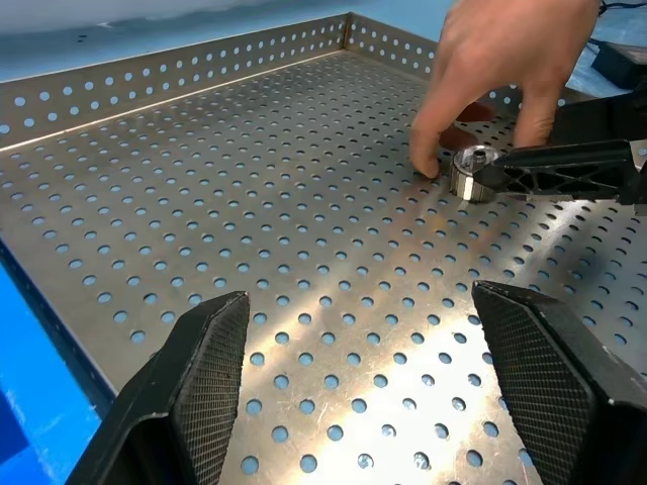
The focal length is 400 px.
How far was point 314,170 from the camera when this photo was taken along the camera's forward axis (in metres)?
0.281

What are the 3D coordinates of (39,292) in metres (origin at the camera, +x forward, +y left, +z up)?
(0.184, 0.135, -0.022)

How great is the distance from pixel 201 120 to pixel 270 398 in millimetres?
237

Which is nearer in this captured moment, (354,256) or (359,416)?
(359,416)

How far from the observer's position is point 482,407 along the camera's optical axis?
165mm

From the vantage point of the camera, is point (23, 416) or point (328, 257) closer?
point (23, 416)

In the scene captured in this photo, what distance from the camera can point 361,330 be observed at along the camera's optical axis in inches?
7.39

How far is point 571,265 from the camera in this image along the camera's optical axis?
232mm

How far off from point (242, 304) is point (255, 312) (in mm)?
92

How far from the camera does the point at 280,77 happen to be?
390 mm

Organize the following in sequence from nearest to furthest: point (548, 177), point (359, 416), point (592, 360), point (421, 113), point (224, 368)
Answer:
point (592, 360), point (224, 368), point (359, 416), point (548, 177), point (421, 113)

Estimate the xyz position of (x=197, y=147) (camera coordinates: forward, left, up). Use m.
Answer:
(0.288, 0.093, 0.072)

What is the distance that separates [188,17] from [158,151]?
30.6cm

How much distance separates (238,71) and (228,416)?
1.172 feet

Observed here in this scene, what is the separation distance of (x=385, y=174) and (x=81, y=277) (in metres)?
0.199

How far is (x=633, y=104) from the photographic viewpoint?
0.741 ft

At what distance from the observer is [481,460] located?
150mm

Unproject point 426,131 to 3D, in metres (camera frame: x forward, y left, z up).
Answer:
(0.258, -0.066, 0.075)

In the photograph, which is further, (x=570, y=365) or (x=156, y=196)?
(x=156, y=196)

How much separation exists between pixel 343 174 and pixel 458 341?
0.141 m

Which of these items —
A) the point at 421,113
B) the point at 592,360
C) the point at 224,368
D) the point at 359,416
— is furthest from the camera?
the point at 421,113

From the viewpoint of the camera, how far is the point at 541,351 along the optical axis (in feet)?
0.240

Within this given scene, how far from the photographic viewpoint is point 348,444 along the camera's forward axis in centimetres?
15.0
